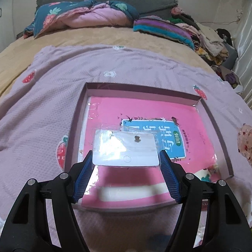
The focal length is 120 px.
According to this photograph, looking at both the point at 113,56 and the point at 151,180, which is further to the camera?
the point at 113,56

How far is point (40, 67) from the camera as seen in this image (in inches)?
10.32

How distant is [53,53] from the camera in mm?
333

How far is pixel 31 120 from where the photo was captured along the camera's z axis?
0.616 feet

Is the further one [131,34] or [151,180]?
[131,34]

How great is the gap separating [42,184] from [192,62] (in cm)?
79.3

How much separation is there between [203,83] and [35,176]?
1.959ft

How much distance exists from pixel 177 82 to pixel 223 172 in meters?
0.30

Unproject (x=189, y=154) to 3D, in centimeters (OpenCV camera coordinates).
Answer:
(12.6, 5.8, 21.2)

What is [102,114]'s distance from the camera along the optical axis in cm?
23.3

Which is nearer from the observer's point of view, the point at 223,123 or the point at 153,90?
the point at 153,90

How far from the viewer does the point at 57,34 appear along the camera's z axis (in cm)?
61.1

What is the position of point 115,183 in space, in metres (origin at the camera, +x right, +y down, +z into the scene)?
(-0.016, 0.087, 0.166)

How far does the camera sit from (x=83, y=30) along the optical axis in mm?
671

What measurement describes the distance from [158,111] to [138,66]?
0.19 meters

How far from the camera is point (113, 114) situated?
9.33 inches

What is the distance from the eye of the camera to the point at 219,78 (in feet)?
1.68
